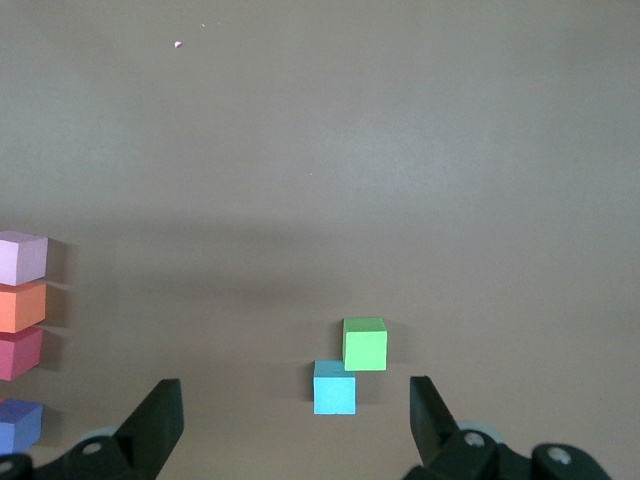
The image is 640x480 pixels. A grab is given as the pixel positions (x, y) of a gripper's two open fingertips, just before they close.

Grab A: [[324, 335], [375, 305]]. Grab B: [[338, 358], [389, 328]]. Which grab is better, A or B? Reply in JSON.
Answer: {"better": "B", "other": "slips"}

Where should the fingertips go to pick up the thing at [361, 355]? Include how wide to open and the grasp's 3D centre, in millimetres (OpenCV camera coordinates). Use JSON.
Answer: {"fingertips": [[338, 342], [389, 342]], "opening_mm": 77, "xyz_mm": [63, 152, 584]}

